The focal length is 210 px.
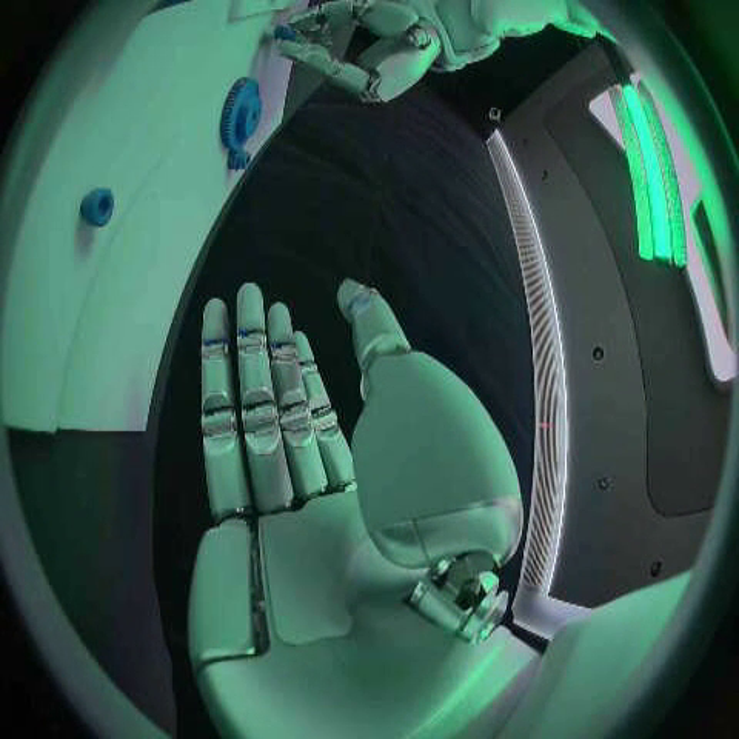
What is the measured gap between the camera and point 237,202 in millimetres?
205

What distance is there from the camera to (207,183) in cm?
12.7

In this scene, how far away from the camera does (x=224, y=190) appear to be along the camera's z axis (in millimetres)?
162

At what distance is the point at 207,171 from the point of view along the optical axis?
0.119m

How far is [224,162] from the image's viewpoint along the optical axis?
13.8cm

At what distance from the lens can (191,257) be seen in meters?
0.150

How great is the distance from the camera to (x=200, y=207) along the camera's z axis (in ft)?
0.439

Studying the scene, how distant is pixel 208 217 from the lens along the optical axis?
0.507 ft
